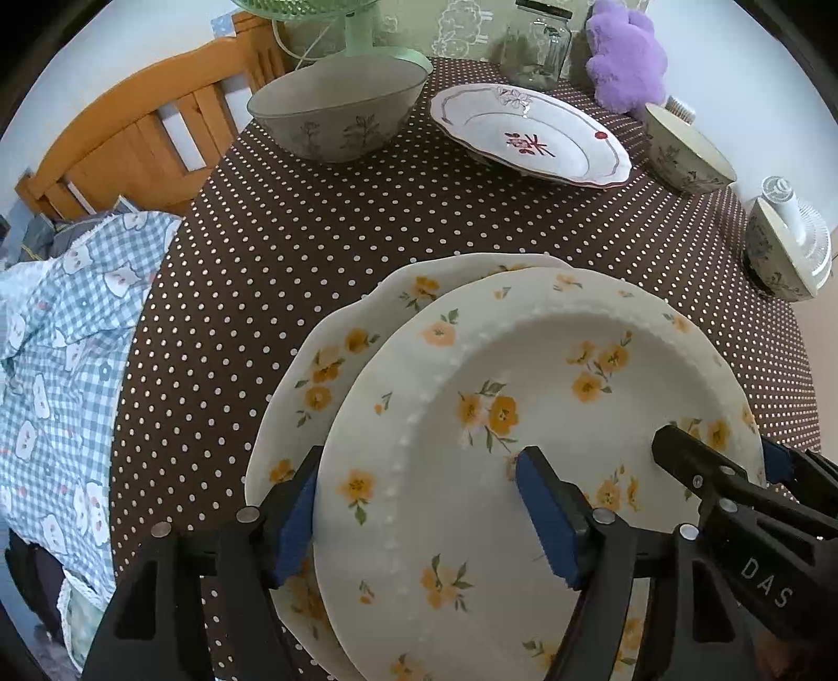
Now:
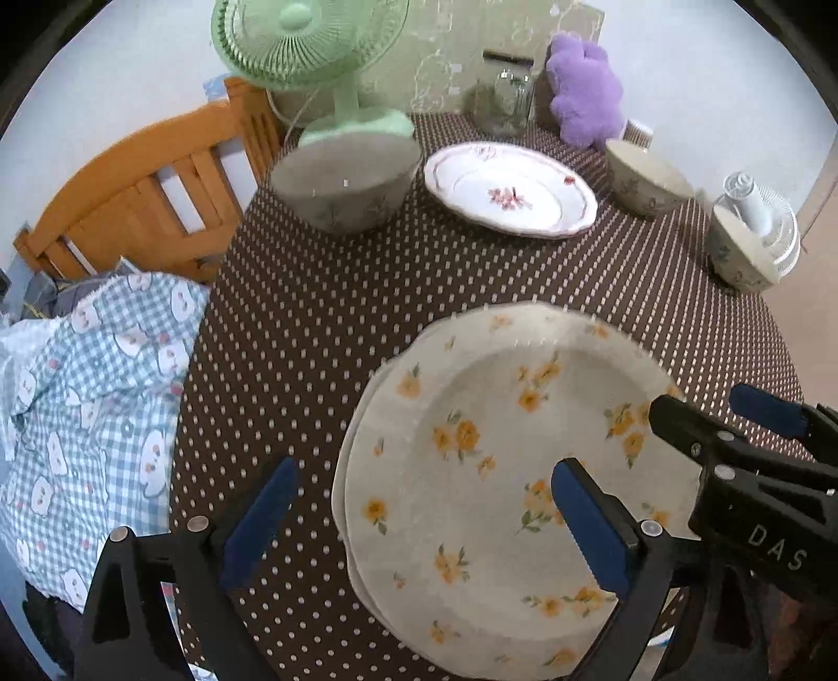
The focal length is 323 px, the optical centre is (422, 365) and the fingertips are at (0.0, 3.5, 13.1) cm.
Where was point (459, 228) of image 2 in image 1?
[464, 167]
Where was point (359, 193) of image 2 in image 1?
[340, 110]
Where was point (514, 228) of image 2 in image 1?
[531, 171]
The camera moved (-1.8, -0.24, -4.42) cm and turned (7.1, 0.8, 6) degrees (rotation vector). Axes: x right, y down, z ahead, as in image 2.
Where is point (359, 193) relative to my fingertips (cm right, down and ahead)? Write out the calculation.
Same point in image 1: (340, 110)
Lens distortion: too large to triangulate
Depth ≈ 19.0 cm
Right of the camera ≈ -4.2 cm
Down from the camera ≈ -11.4 cm
Offset = (right, down, depth) - fingertips = (-4.2, -11.4, 19.0) - (0.0, 3.5, 13.1) = (-4.2, -14.9, 5.9) cm
Between the fingers? no
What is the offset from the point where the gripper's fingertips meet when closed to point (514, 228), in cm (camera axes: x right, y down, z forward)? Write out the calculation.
Same point in image 1: (531, 171)
Lens distortion: too large to triangulate
Depth ≈ 22.4 cm
Right of the camera ≈ 7.0 cm
Down from the camera ≈ -10.5 cm
Offset = (right, down, depth) - fingertips = (7.0, -10.5, 22.4) - (0.0, 3.5, 13.1) = (7.0, -14.0, 9.3) cm
Between the fingers? no
